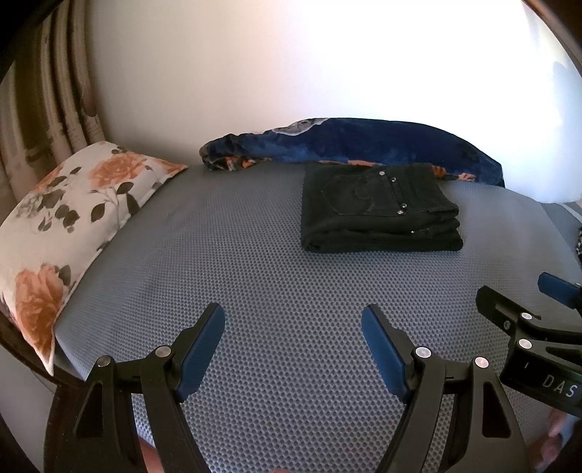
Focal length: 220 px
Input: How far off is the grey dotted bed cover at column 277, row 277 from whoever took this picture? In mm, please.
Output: 284 millimetres
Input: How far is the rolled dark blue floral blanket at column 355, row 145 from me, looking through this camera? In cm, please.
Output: 43.9 centimetres
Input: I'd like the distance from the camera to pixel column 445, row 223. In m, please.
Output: 0.274 metres
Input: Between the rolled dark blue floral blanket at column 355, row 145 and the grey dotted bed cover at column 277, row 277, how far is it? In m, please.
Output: 0.340 metres
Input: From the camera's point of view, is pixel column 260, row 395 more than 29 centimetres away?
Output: Nope
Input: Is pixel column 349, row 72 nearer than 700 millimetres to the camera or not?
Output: Yep
